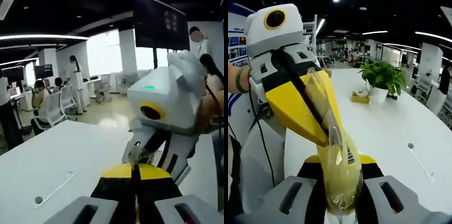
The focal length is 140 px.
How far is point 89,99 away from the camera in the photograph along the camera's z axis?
184.70 inches

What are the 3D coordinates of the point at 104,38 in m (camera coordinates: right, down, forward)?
(-0.408, -2.961, 4.997)

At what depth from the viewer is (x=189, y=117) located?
0.114 m

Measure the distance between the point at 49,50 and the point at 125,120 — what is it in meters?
5.490

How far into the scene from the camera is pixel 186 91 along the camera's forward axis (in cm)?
11.1

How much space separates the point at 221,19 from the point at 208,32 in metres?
0.735

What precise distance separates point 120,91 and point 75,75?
6.550 feet

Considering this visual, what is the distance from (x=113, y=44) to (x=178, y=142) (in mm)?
5438

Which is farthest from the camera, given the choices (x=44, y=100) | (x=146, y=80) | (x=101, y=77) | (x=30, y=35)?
(x=101, y=77)

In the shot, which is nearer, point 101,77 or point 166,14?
point 166,14

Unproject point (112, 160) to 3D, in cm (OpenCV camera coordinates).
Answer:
(-0.3, 23.4, 63.4)

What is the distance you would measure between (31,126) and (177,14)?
151.05 inches

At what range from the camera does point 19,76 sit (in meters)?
2.742

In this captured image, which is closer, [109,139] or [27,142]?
[109,139]

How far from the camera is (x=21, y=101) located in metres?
5.162

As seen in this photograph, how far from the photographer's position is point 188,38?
35.05 inches

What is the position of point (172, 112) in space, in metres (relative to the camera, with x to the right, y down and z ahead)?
(0.055, 0.001, 0.116)

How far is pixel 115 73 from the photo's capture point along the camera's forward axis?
4.958 m

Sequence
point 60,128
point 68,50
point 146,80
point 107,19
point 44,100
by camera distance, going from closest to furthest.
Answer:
1. point 146,80
2. point 60,128
3. point 44,100
4. point 107,19
5. point 68,50

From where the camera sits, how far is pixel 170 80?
113 millimetres

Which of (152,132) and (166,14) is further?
(166,14)

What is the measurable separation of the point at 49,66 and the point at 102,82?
80.14 inches

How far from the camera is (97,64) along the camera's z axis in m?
5.440
